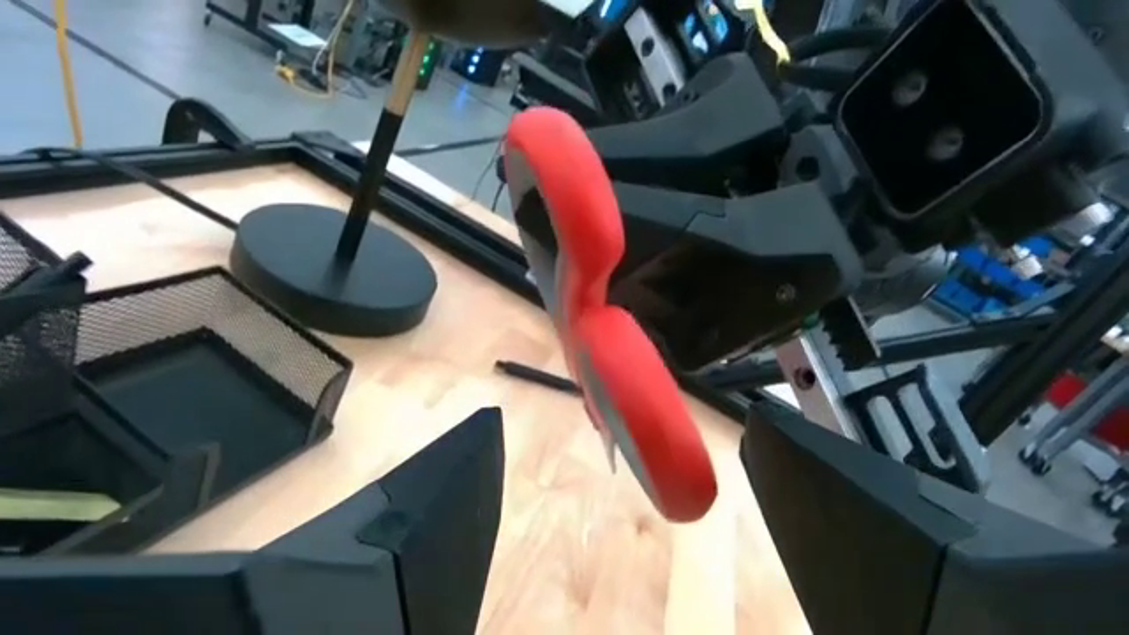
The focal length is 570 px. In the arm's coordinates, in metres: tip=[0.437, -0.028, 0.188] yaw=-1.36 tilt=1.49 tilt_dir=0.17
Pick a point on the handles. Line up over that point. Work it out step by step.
Handles: pixel (600, 302)
Where the gripper would land: below the image
Offset right in the image ≈ -0.018 m
Offset up in the image ≈ -0.006 m (measured in the arm's xy plane; from this camera angle, the point appears above the landing spot)
Image right, in the arm's axes = (cos(yaw), sin(yaw)) = (cos(-1.36), sin(-1.36)) = (0.209, -0.978)
Image up, in the arm's axes = (-sin(yaw), cos(yaw)) = (0.978, 0.209)
Move = offset right * image right + offset up * image up = -0.018 * (0.209, -0.978) + (-0.006) * (0.978, 0.209) = (-0.010, 0.016) m
New position = tip + move = (0.437, -0.028) + (-0.010, 0.016) = (0.427, -0.012) m
Length of the move = sqrt((-0.010)^2 + 0.016^2) = 0.019 m
Already lined up (within 0.02 m)? 0.019 < 0.02, so yes
